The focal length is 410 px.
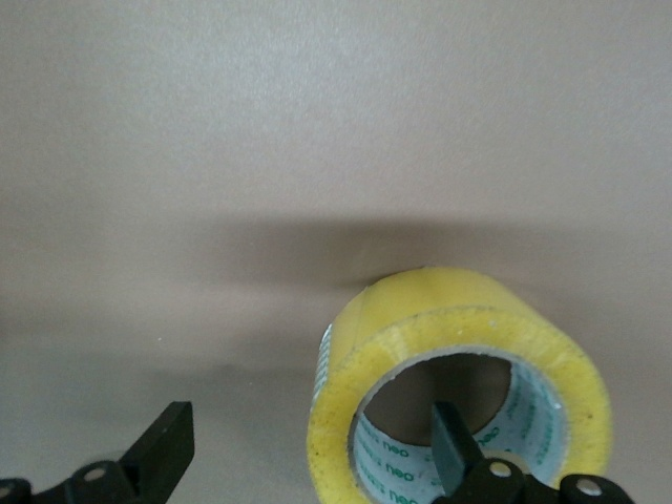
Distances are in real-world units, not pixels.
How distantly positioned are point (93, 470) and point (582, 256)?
18.9 cm

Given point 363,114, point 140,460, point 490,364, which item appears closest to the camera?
point 140,460

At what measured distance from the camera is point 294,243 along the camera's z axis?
0.17 meters

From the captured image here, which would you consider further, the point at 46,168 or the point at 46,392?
the point at 46,392

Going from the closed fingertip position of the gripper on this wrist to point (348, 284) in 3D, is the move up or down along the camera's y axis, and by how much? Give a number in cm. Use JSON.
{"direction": "up", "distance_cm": 5.0}

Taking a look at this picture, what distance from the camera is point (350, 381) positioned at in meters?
0.13

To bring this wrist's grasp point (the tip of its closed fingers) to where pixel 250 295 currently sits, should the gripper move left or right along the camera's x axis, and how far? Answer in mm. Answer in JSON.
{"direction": "left", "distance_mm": 29}

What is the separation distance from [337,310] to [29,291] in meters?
0.14

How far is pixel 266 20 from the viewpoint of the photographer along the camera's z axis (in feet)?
0.50

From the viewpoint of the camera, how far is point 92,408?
193 mm

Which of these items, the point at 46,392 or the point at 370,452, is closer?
the point at 370,452

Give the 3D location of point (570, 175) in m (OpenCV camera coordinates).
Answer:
(0.094, -0.033, 0.165)

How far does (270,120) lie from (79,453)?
7.31 inches

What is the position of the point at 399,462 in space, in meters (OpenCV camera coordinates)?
(0.026, 0.091, 0.178)

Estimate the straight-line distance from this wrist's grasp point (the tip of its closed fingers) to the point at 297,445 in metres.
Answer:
0.04

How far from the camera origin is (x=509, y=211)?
0.17m

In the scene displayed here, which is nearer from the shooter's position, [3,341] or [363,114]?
[363,114]

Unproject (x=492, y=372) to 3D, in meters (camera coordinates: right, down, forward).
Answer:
(0.070, 0.053, 0.185)

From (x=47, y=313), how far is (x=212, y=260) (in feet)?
0.27

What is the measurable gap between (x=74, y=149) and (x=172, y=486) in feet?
0.44

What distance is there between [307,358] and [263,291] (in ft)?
0.12

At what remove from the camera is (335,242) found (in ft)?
0.57

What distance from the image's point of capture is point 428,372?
185mm

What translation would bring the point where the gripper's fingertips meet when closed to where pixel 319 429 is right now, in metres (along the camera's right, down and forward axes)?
(0.004, -0.004, -0.028)

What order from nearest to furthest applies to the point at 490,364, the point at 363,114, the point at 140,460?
the point at 140,460 < the point at 363,114 < the point at 490,364

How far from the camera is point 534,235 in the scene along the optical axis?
17.1 cm

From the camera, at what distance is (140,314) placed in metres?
0.18
